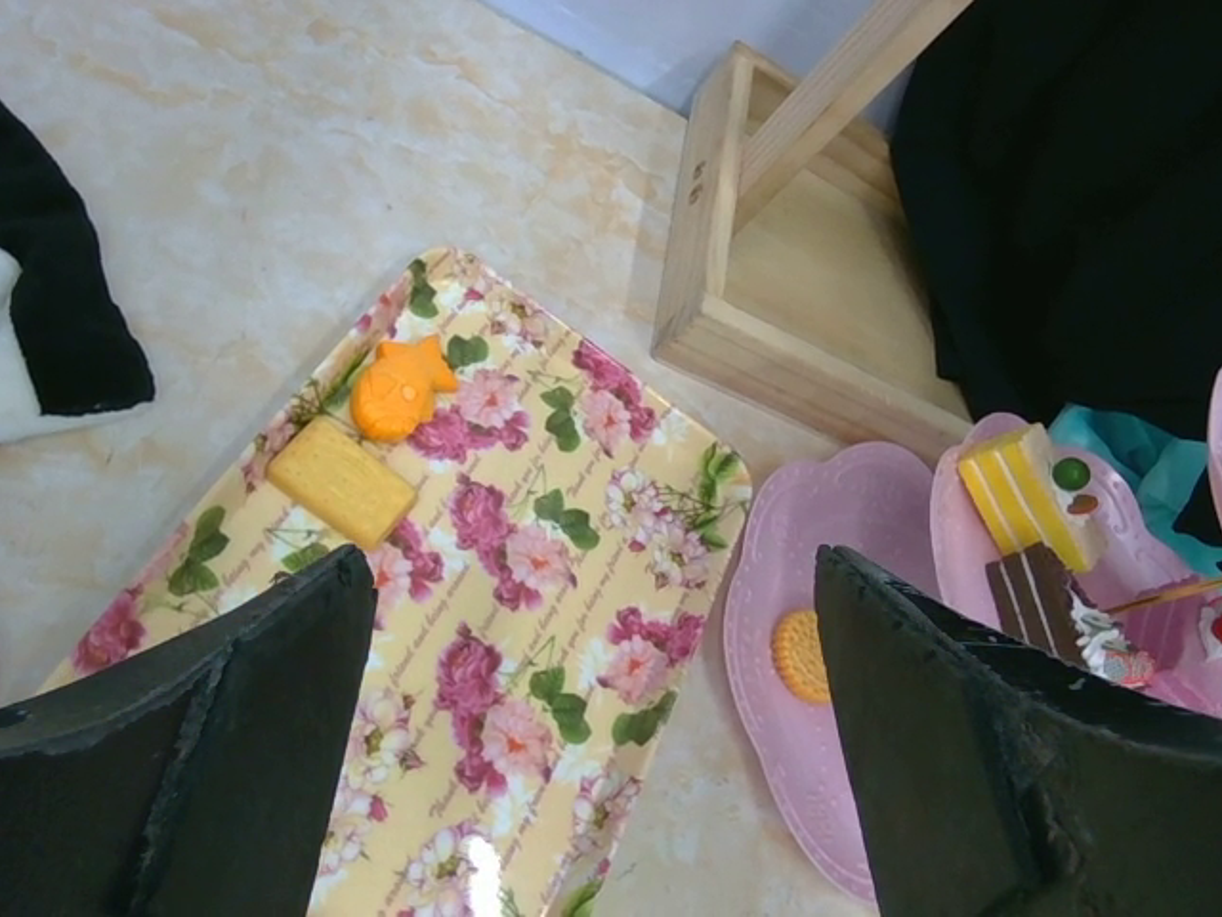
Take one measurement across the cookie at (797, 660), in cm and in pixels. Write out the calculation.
Real size ≈ 4.5 cm
Edge pixels: (789, 611), (805, 702)
Size in pixels = √((805 - 789)² + (702 - 611)²) = 92 px
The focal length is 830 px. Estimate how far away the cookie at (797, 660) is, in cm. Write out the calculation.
Depth = focal length · real size / size in pixels = 830 · 4.5 / 92 = 40.6 cm
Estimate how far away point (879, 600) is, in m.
0.116
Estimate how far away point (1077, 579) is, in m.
0.351
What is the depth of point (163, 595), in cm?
30.8
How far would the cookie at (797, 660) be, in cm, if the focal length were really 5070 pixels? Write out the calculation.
Depth = focal length · real size / size in pixels = 5070 · 4.5 / 92 = 248.0 cm
